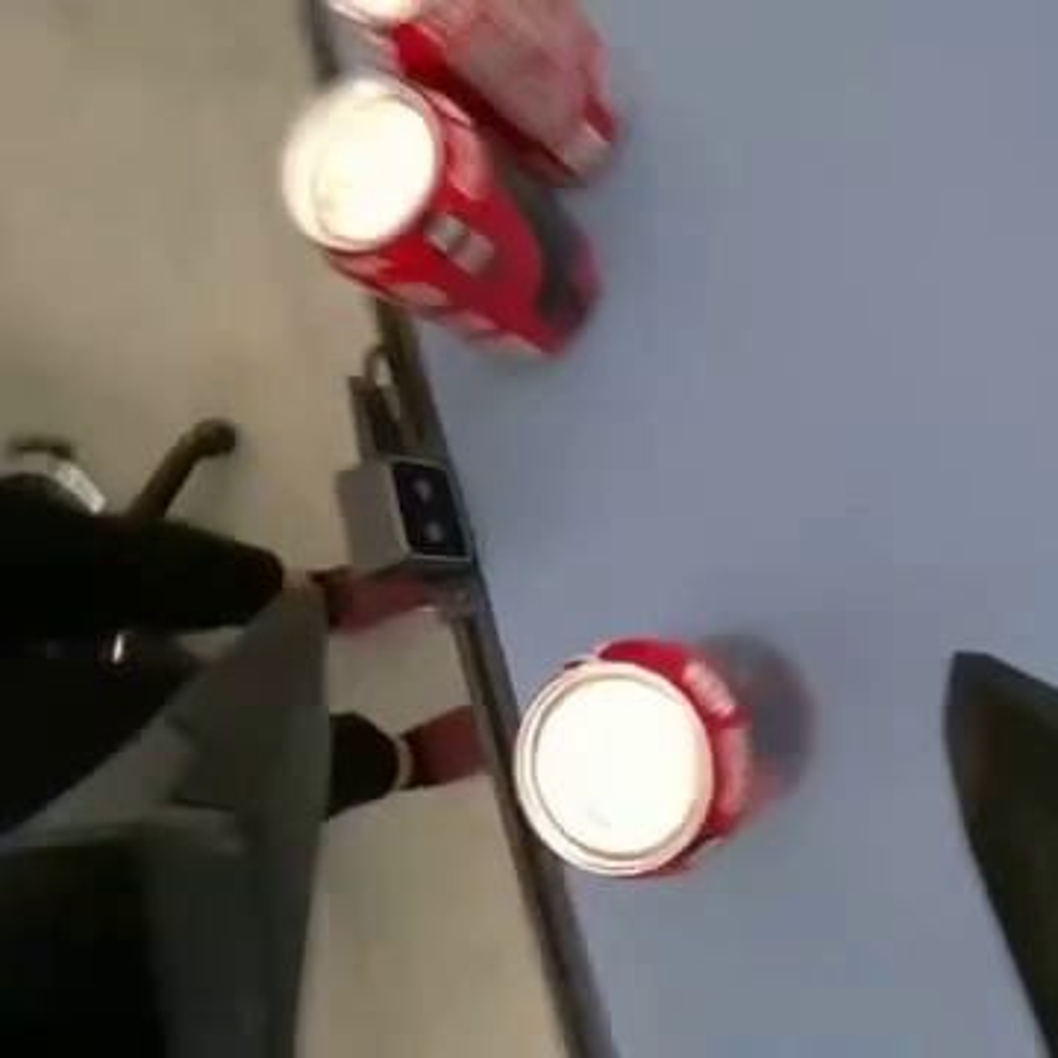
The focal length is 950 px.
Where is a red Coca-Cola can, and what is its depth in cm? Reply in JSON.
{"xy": [430, 221], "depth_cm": 28.8}
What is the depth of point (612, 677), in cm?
24.2
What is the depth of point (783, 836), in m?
0.343
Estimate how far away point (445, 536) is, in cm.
37.9
